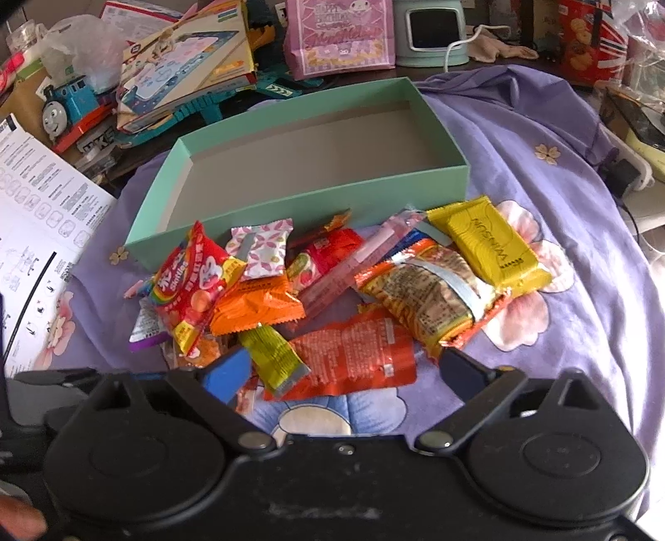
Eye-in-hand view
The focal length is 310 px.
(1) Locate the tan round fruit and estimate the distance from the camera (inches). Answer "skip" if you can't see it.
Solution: skip
(2) Is the lilac cloth at 519,174 nearer than 7.2 in to the camera or not? Answer "skip" if you can't see it.
Solution: no
(3) Point to the purple cloth. Answer "skip" if you can't see it.
Solution: 519,137
(4) Given the surface at 345,458 and the yellow packet at 494,246, return the one farther from the camera. Answer "skip" if you can't see it.
Solution: the yellow packet at 494,246
(5) What distance separates the surface at 213,117 from the camera? Report lengths in inches.
Solution: about 21 in
